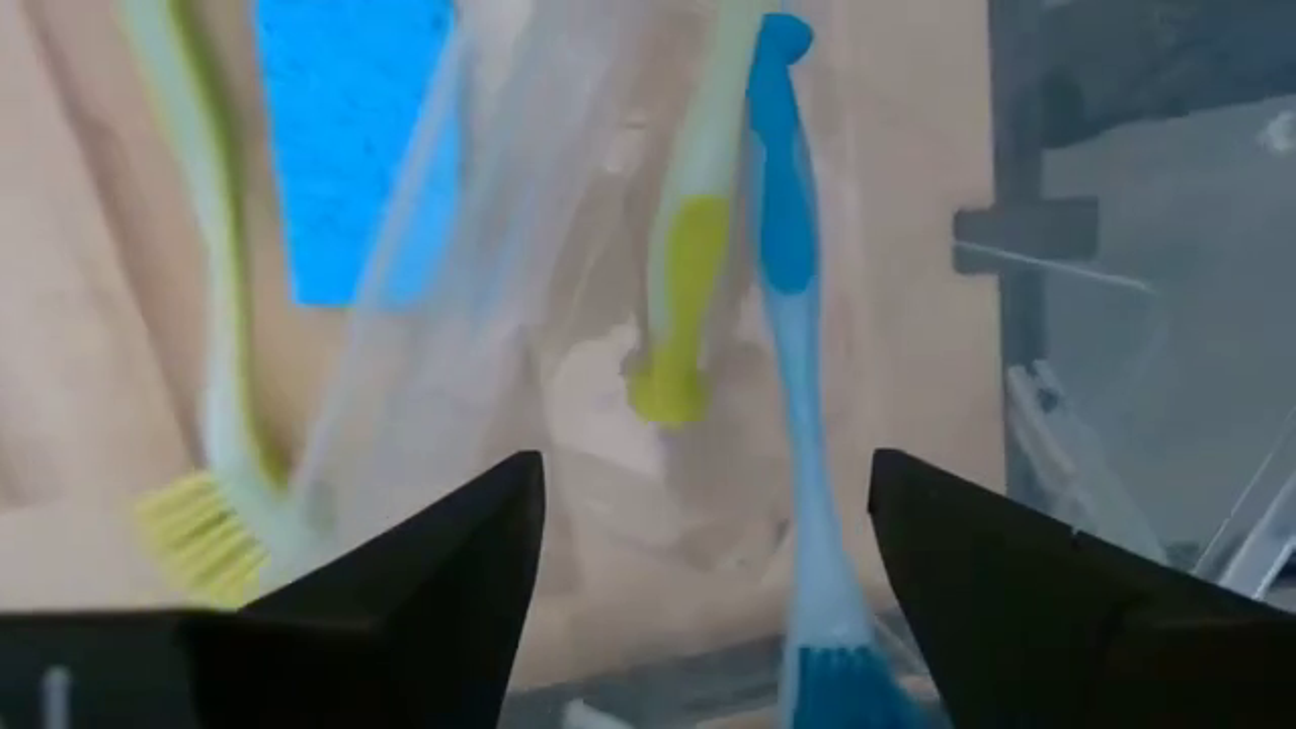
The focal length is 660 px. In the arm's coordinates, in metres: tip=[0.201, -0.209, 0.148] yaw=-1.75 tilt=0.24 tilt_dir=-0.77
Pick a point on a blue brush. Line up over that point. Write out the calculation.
Blue brush: at (843, 695)
Spot straight below the gripper: (629, 359)
Offset right in the image ≈ 0.045 m
Offset up in the image ≈ -0.075 m
Image right, in the arm's axes = (cos(yaw), sin(yaw)) = (cos(-1.75), sin(-1.75)) = (-0.178, -0.984)
Image up, in the arm's axes = (-sin(yaw), cos(yaw)) = (0.984, -0.178)
Move = offset right * image right + offset up * image up = 0.045 * (-0.178, -0.984) + (-0.075) * (0.984, -0.178) = (-0.082, -0.031) m
New position = tip + move = (0.201, -0.209) + (-0.082, -0.031) = (0.119, -0.240) m
Length of the move = sqrt((-0.082)^2 + (-0.031)^2) = 0.088 m
Lined up before moving (within 0.02 m)? 0.088 >= 0.02, so no
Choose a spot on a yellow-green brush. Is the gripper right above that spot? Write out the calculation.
Yellow-green brush: at (227, 525)
Spot straight below the gripper: (629, 359)
Offset right in the image ≈ -0.147 m
Offset up in the image ≈ -0.054 m
Image right, in the arm's axes = (cos(yaw), sin(yaw)) = (cos(-1.75), sin(-1.75)) = (-0.178, -0.984)
Image up, in the arm's axes = (-sin(yaw), cos(yaw)) = (0.984, -0.178)
Move = offset right * image right + offset up * image up = -0.147 * (-0.178, -0.984) + (-0.054) * (0.984, -0.178) = (-0.027, 0.154) m
New position = tip + move = (0.201, -0.209) + (-0.027, 0.154) = (0.174, -0.055) m
Length of the move = sqrt((-0.027)^2 + 0.154^2) = 0.156 m
Lined up (within 0.02 m)? 0.156 >= 0.02, so no
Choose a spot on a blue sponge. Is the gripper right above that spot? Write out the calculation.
Blue sponge: at (349, 49)
Spot straight below the gripper: (629, 359)
Offset right in the image ≈ -0.093 m
Offset up in the image ≈ 0.108 m
Image right, in the arm's axes = (cos(yaw), sin(yaw)) = (cos(-1.75), sin(-1.75)) = (-0.178, -0.984)
Image up, in the arm's axes = (-sin(yaw), cos(yaw)) = (0.984, -0.178)
Move = offset right * image right + offset up * image up = -0.093 * (-0.178, -0.984) + 0.108 * (0.984, -0.178) = (0.123, 0.072) m
New position = tip + move = (0.201, -0.209) + (0.123, 0.072) = (0.324, -0.137) m
Length of the move = sqrt(0.123^2 + 0.072^2) = 0.143 m
Lined up (within 0.02 m)? 0.143 >= 0.02, so no
